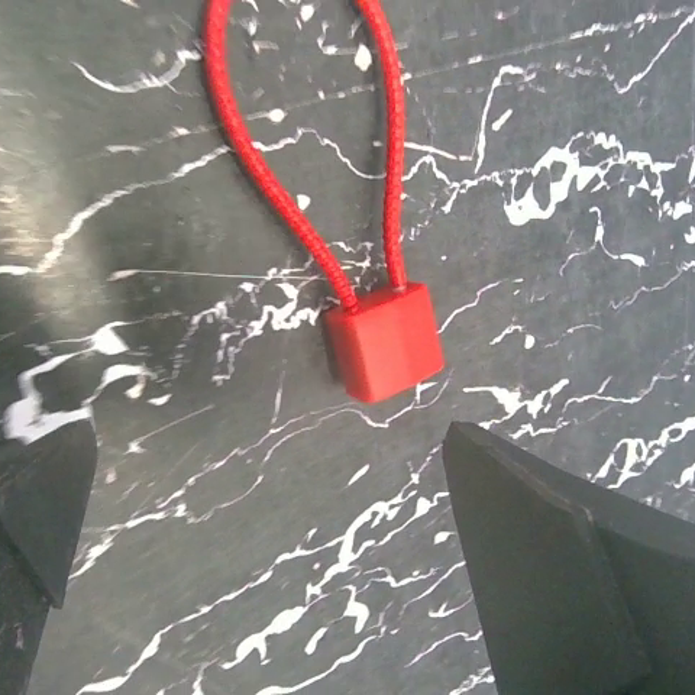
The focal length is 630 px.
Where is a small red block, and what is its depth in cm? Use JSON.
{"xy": [385, 336], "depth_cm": 20.1}
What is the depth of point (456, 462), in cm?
14.0
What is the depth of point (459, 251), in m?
0.23
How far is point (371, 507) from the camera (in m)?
0.24
